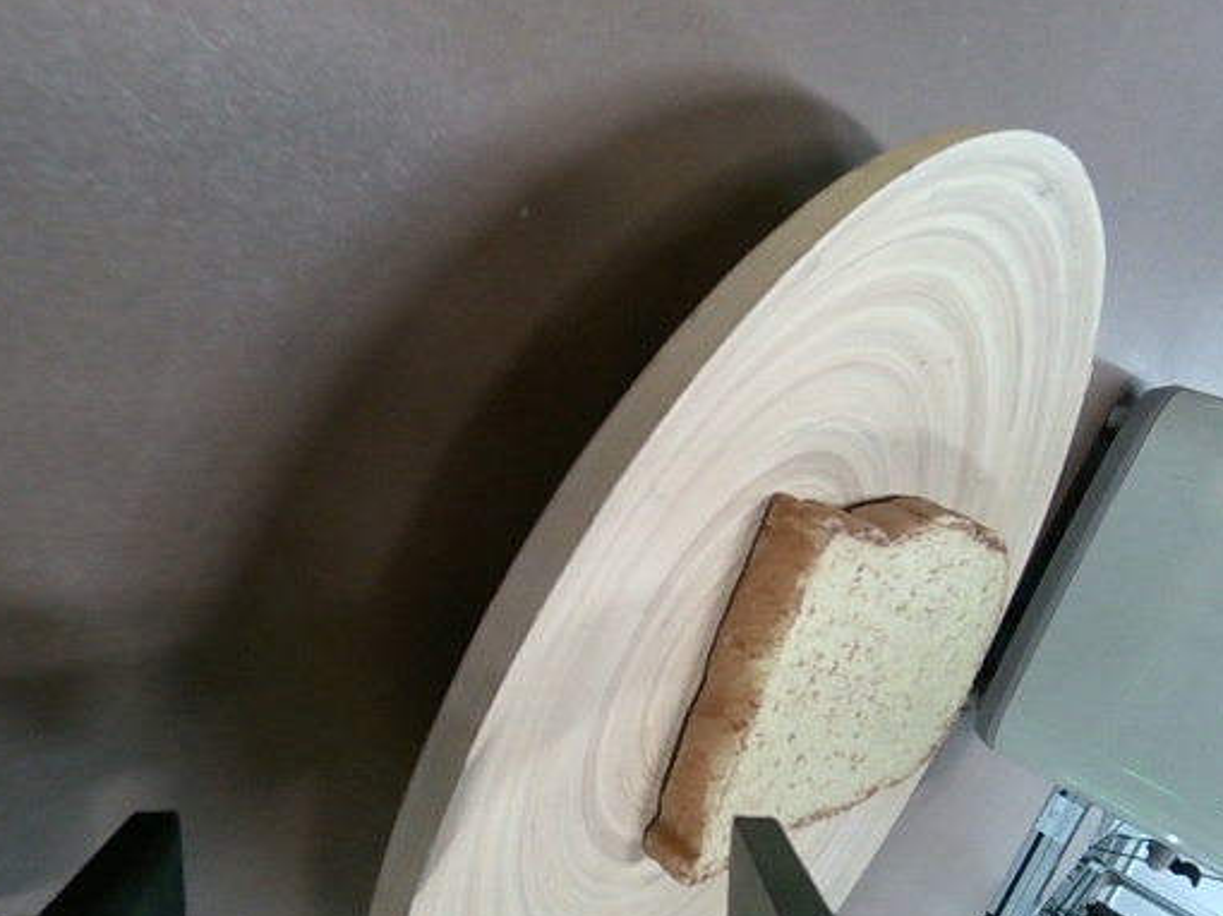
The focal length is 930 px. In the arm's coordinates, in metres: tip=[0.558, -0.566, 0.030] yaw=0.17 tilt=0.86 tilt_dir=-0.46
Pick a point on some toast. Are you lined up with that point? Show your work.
Toast: pixel (842, 679)
Spot straight below the gripper: (454, 869)
Error right in the image ≈ 0.138 m
Error up in the image ≈ -0.040 m, ignoring height (the point only appears above the landing spot because of the viewpoint)
Image right, in the arm's axes = (cos(yaw), sin(yaw)) = (cos(0.17), sin(0.17)) = (0.986, 0.169)
Image up, in the arm's axes = (-sin(yaw), cos(yaw)) = (-0.169, 0.986)
Move = error right × image right + error up × image up = 0.138 × (0.986, 0.169) + (-0.040) × (-0.169, 0.986) = (0.143, -0.016) m
Goal = tip + move = (0.558, -0.566) + (0.143, -0.016) = (0.701, -0.582) m
Length of the move = √(0.143² + (-0.016)²) = 0.144 m
Lined up (within 0.02 m)? 0.144 ≥ 0.02, so no
